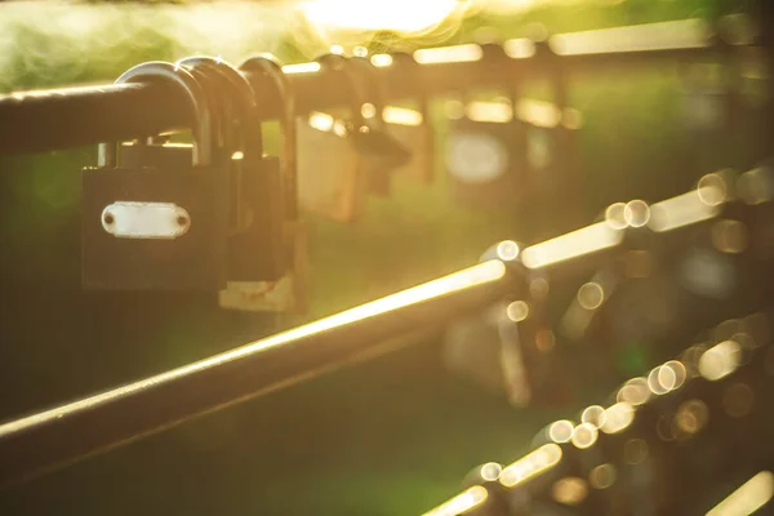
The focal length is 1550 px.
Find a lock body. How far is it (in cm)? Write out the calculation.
Location: (154, 223)
Edges: (83, 207), (226, 241)
Size in the image = sqrt((226 - 83)**2 + (241 - 207)**2) = 147 px
Real size ~ 4.8 cm
Distance from the camera = focal length * real size / size in the image = 1550 * 4.8 / 147 = 50.6 cm
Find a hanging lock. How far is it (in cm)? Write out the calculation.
Location: (292, 222)
Edges: (274, 310), (279, 62)
Size in the image = sqrt((279 - 274)**2 + (310 - 62)**2) = 248 px
Real size ~ 9.3 cm
Distance from the camera = focal length * real size / size in the image = 1550 * 9.3 / 248 = 58.1 cm
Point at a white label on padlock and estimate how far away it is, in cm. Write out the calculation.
Location: (146, 219)
Edges: (102, 218), (190, 222)
Size in the image = sqrt((190 - 102)**2 + (222 - 218)**2) = 88 px
Real size ~ 2.9 cm
Distance from the camera = focal length * real size / size in the image = 1550 * 2.9 / 88 = 51.1 cm
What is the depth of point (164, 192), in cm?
50.6
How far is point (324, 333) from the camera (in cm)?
49.4
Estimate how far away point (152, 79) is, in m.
0.48
